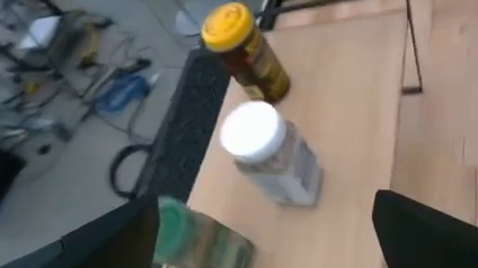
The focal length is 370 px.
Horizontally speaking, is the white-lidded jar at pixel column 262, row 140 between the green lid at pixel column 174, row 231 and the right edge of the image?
Yes.
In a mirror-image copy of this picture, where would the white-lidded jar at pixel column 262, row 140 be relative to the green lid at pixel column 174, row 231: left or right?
Left.
